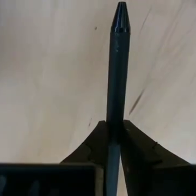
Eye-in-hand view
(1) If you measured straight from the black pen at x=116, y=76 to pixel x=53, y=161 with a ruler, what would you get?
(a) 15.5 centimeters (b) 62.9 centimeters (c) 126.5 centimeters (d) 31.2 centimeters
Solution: (a) 15.5 centimeters
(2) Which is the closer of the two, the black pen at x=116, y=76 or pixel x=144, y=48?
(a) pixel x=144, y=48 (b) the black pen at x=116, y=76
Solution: (b) the black pen at x=116, y=76
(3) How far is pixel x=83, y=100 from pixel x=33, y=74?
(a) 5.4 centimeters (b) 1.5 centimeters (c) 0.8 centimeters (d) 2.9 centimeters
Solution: (a) 5.4 centimeters
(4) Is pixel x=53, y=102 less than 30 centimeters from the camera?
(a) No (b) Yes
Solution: (b) Yes
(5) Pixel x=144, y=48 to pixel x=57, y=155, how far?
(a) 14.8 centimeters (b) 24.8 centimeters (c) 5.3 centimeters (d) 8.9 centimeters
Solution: (a) 14.8 centimeters
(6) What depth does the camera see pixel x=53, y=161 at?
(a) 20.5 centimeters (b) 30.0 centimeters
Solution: (a) 20.5 centimeters
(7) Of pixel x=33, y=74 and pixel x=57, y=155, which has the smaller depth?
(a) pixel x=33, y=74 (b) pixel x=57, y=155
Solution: (a) pixel x=33, y=74
